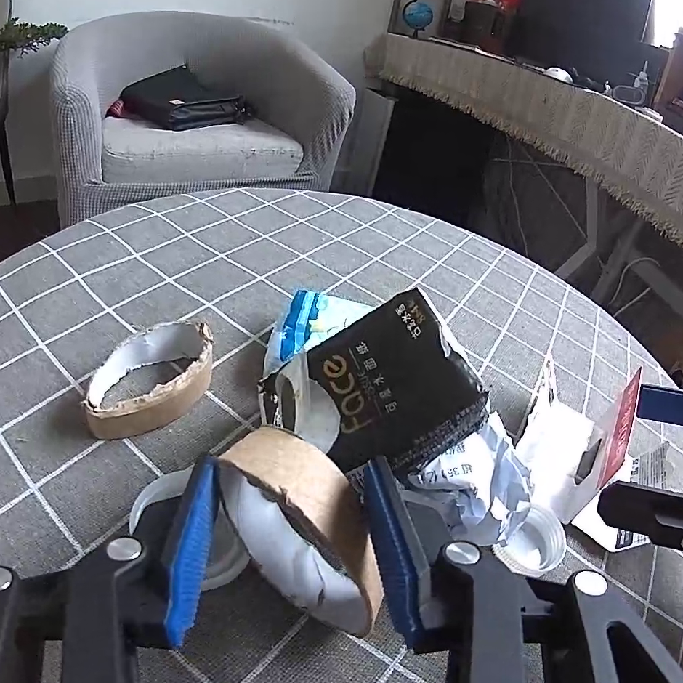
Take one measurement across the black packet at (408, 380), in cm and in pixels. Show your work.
Real size ≈ 4.4 cm
Opposite edges: (340, 421), (457, 351)
Apparent size = √((457 - 340)² + (421 - 351)²) = 136 px
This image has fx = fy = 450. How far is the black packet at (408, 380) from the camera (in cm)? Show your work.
Distance from the camera = focal length · real size / apparent size = 450 · 4.4 / 136 = 14.6 cm
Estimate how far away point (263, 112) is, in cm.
109.8
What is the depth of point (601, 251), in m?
0.966
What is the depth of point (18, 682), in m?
0.047
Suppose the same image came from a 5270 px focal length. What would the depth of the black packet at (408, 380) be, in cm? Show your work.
Distance from the camera = focal length · real size / apparent size = 5270 · 4.4 / 136 = 170.5 cm
